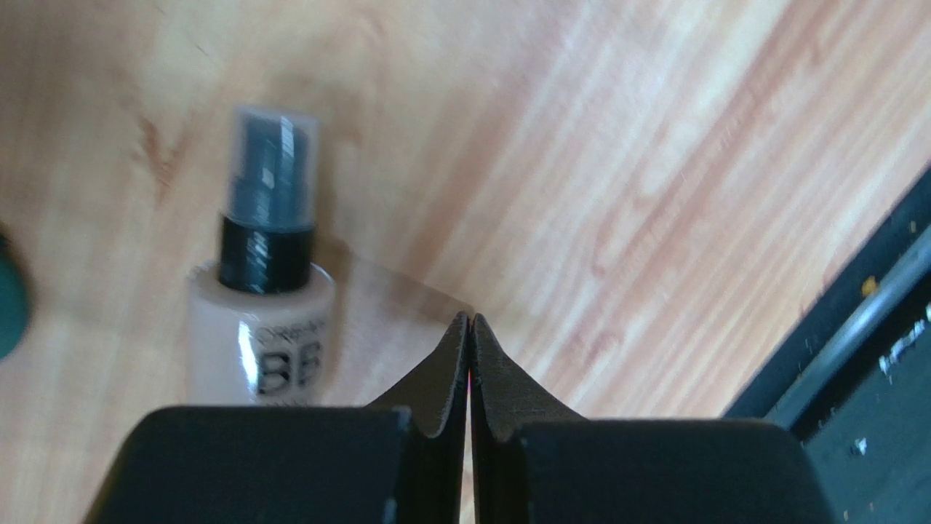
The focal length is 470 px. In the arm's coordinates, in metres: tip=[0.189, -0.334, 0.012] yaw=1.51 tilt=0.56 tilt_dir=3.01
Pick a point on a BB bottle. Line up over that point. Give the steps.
BB bottle: pixel (260, 316)
Going straight down, the gripper lands at: (469, 321)
Error right in the image ≈ -0.054 m
Error up in the image ≈ 0.015 m
Image right, in the arm's axes = (cos(yaw), sin(yaw)) = (cos(1.51), sin(1.51)) = (0.061, 0.998)
Image up, in the arm's axes = (-sin(yaw), cos(yaw)) = (-0.998, 0.061)
Move = error right · image right + error up · image up = -0.054 · (0.061, 0.998) + 0.015 · (-0.998, 0.061) = (-0.018, -0.053) m
Target = tip + move = (0.189, -0.334) + (-0.018, -0.053) = (0.171, -0.387) m
Distance to move = √((-0.018)² + (-0.053)²) = 0.056 m
Lined up before moving (within 0.02 m)? 0.056 ≥ 0.02, so no
